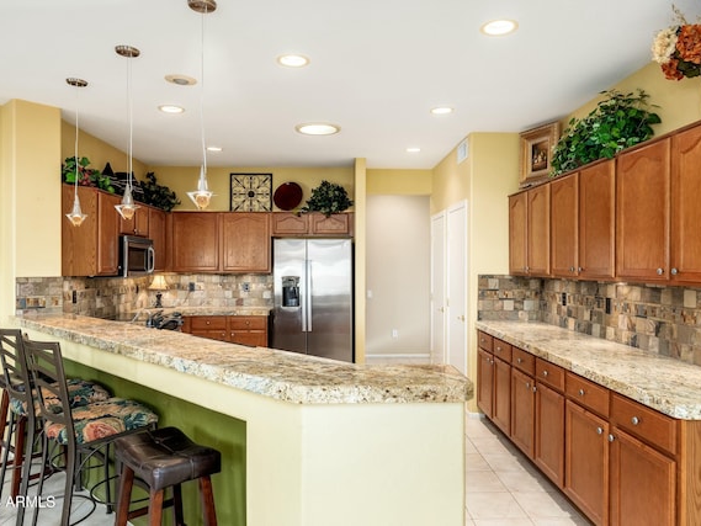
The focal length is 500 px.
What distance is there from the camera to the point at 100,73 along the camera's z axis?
323 centimetres

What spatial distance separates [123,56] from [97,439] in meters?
2.14

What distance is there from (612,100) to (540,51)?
65 centimetres

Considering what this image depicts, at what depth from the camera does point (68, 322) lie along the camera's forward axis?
325 cm

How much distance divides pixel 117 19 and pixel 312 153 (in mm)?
3097

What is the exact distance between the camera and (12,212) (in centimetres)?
373

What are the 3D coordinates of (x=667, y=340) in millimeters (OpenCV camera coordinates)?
(1798, 440, 2784)

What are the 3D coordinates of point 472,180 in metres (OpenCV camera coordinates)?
(1.11, -0.75, 4.49)

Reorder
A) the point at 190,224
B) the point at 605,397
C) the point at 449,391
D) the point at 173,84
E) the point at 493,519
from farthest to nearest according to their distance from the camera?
the point at 190,224
the point at 173,84
the point at 493,519
the point at 605,397
the point at 449,391

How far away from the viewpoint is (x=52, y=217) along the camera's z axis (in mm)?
3902

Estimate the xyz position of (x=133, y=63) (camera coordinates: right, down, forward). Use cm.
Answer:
(-132, -122, 307)

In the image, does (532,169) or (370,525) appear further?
(532,169)

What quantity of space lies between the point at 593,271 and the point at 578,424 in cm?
97

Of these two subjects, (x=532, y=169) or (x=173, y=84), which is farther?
(x=532, y=169)

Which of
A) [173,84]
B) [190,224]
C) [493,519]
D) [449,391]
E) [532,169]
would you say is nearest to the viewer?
[449,391]

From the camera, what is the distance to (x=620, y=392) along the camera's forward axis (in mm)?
2234

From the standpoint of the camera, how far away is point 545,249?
3.77 meters

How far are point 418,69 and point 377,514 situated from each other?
2556 millimetres

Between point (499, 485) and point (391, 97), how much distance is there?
9.16ft

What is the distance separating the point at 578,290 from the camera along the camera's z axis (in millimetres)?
3815

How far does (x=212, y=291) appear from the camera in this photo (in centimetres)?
641

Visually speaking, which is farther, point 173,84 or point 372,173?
point 372,173

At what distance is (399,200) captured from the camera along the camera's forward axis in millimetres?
7419
